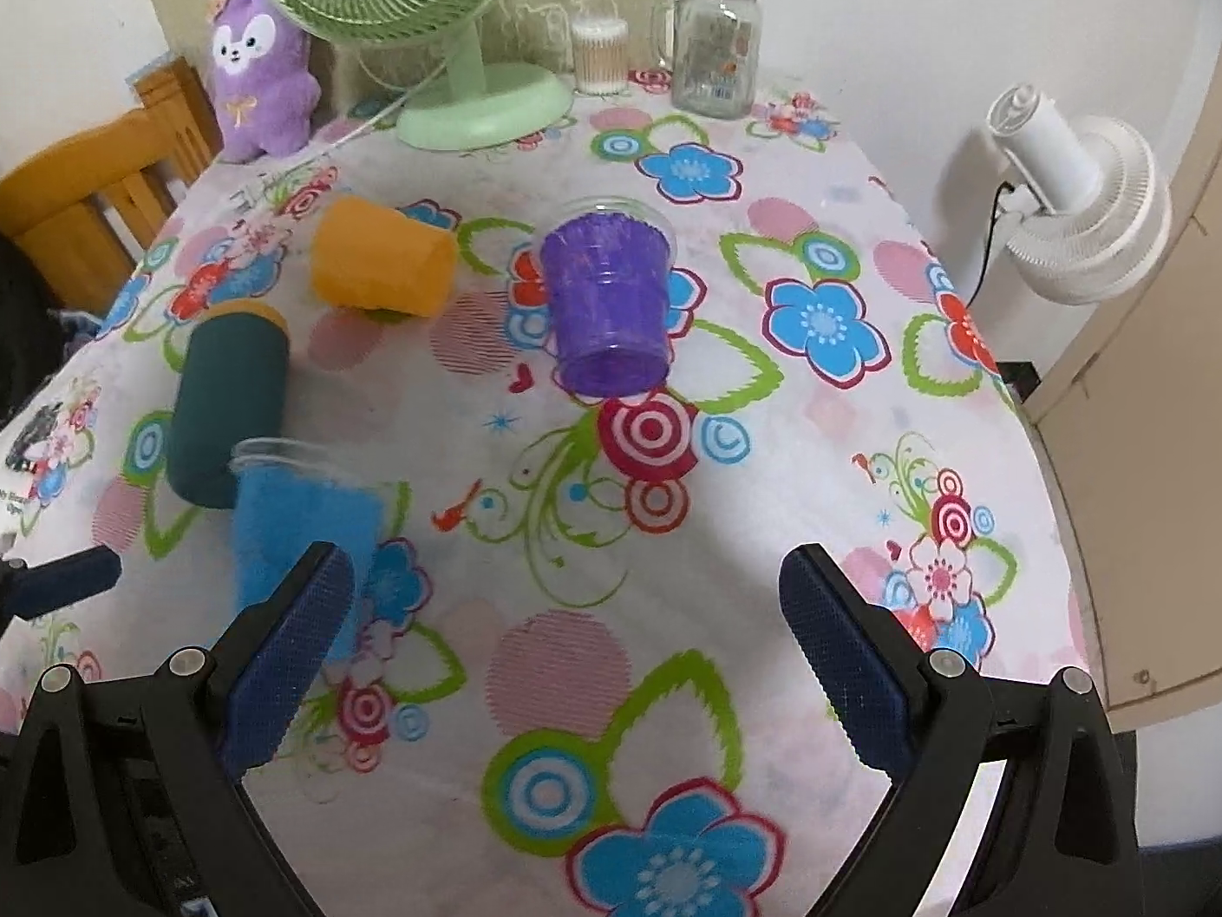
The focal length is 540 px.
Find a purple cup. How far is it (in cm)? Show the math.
Location: (614, 304)
Edge pixels: (547, 301), (670, 297)
Apparent span = sqrt((670 - 547)^2 + (301 - 297)^2) = 123 px
True span ≈ 5.8 cm
Depth = focal length * true span / apparent span = 540 * 5.8 / 123 = 25.5 cm
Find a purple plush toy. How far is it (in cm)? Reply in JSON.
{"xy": [262, 70], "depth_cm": 40.3}
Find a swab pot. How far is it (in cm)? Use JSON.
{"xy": [598, 56], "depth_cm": 44.4}
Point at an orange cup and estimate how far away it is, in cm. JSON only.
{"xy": [379, 265], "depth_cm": 27.5}
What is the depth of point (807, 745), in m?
0.17
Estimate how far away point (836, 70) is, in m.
0.50
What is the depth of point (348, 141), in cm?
47.2
